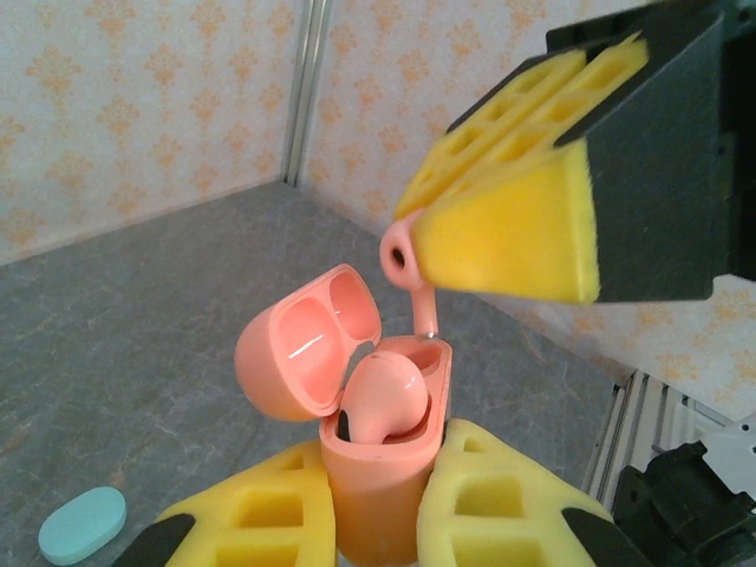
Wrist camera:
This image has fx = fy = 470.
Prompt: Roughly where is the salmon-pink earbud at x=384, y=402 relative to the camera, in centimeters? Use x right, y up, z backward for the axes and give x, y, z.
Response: 0.2, -2.0, -7.8

